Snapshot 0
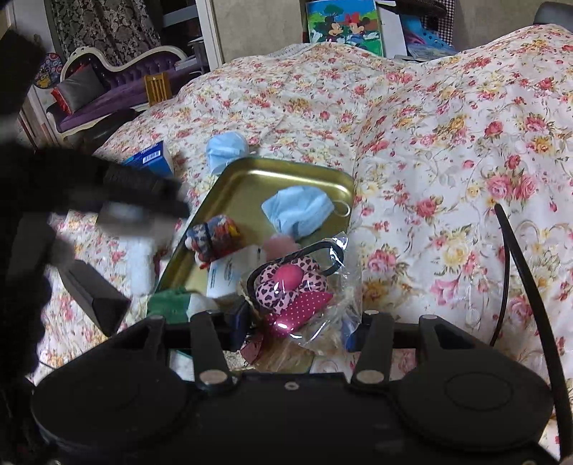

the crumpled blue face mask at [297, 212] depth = 33.4 cm.
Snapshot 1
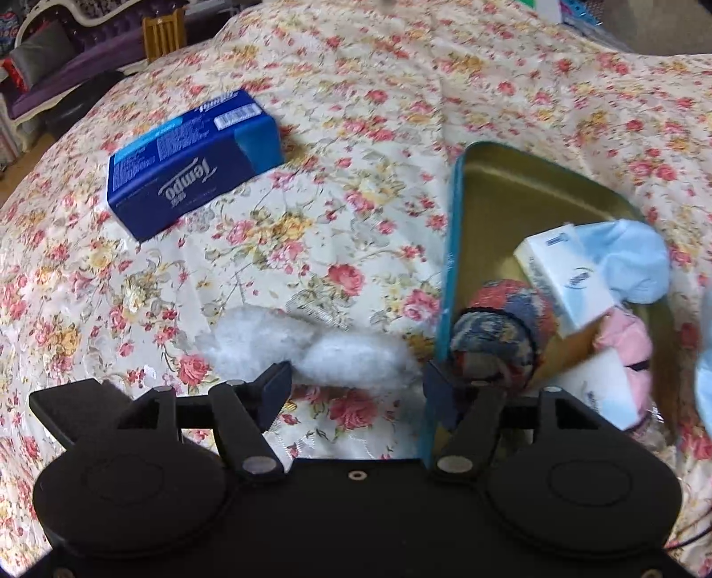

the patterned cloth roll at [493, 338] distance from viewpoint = 15.1 cm.
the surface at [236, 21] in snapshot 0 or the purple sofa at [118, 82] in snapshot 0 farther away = The purple sofa at [118, 82] in snapshot 0.
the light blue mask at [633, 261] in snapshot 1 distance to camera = 19.0 cm.
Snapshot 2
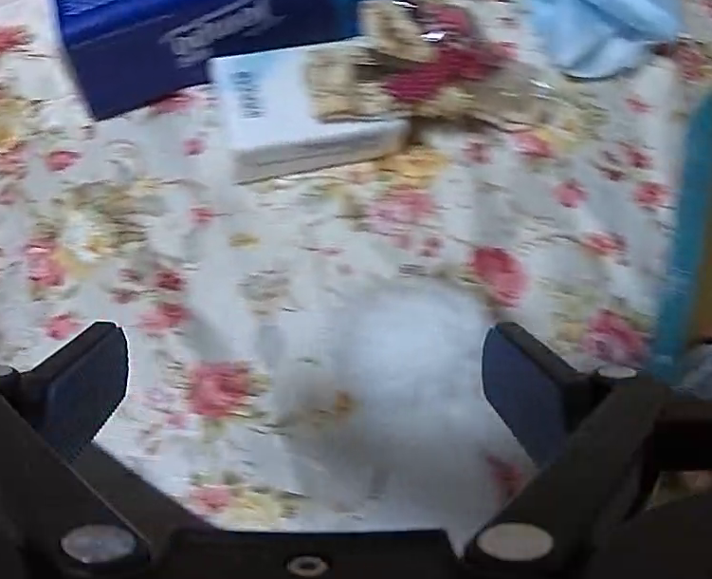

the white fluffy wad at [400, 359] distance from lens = 27.1 cm.
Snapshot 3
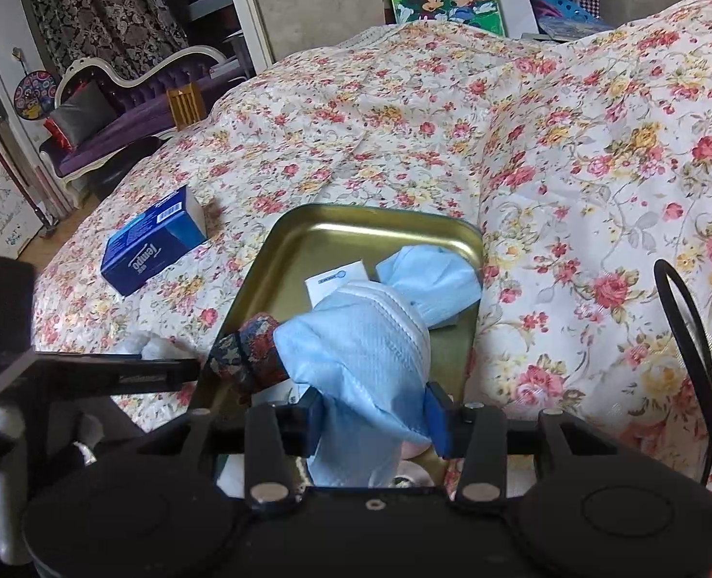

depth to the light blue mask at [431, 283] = 26.3 cm.
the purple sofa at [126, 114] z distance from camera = 162.7 cm.
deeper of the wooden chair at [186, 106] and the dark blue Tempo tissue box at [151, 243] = The wooden chair.
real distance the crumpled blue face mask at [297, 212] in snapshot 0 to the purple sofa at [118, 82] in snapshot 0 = 240.4 cm.
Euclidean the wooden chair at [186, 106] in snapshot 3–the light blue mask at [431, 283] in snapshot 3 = 131.1 cm.
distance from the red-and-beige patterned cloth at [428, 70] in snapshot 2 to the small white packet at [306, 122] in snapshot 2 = 5.6 cm.
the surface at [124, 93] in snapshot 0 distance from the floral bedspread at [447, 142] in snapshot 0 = 186.4 cm.
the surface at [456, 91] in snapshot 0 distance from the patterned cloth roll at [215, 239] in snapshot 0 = 38.9 cm.
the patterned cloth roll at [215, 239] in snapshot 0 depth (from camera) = 31.2 cm.
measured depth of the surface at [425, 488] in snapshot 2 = 25.2 cm.
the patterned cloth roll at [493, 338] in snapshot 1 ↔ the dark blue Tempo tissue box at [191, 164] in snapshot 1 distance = 25.1 cm.
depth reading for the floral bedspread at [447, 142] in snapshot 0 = 26.5 cm.
